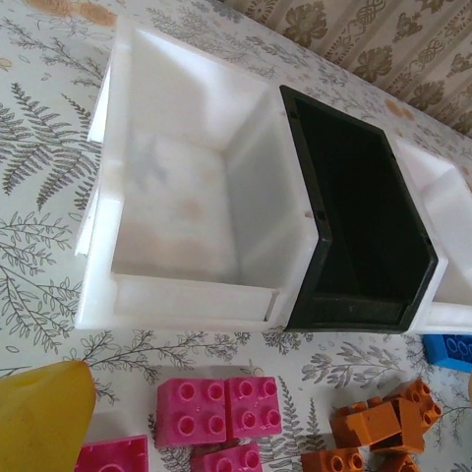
Is the sign of range_to(the magenta brick at (241, 457)) minus range_to(the blue lego at (448, 351)) negative or positive?
negative

A point one quarter of the way from the blue lego at (448, 351) toward the magenta brick at (241, 457) lies on which side of the blue lego at (448, 351), left or right?
left

If this photo were flipped upside down, would the blue lego at (448, 351) appear below the magenta brick at (241, 457)?
yes

If you read the image row by row starting at the top edge, which of the magenta brick at (241, 457) or the blue lego at (448, 351) comes up first?
the blue lego

If a crop mistakenly cut the blue lego at (448, 351) out of the photo, which half was kept, right or left?
left

